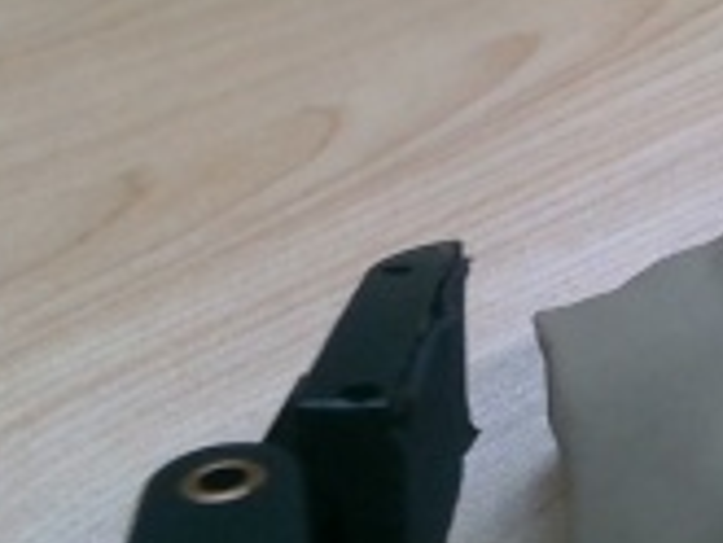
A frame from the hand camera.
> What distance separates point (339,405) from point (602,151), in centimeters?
14.0 cm
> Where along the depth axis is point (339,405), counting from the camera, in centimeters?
7.6 cm
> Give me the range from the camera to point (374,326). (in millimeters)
88 mm
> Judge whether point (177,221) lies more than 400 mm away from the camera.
Nope
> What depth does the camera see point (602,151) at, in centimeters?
20.0 cm
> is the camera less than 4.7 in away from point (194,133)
Nope
